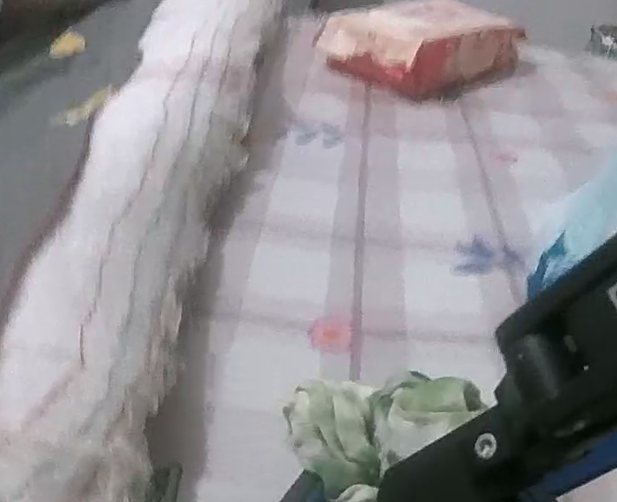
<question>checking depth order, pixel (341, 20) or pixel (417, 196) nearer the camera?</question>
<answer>pixel (417, 196)</answer>
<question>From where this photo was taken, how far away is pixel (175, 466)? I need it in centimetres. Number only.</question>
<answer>21.4</answer>
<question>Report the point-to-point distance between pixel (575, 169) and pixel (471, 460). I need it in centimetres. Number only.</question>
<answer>34.9</answer>
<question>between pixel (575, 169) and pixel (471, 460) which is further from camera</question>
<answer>pixel (575, 169)</answer>
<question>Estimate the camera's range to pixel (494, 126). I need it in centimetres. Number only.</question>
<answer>46.5</answer>
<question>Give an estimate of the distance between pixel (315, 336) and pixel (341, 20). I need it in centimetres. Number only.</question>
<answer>36.0</answer>
